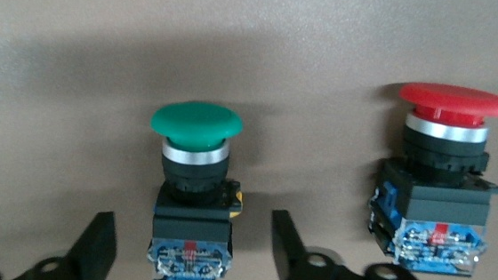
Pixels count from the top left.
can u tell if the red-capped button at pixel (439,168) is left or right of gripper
right
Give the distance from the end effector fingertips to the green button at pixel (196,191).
approx. 2.8 centimetres
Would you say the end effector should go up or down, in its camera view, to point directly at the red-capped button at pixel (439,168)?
up
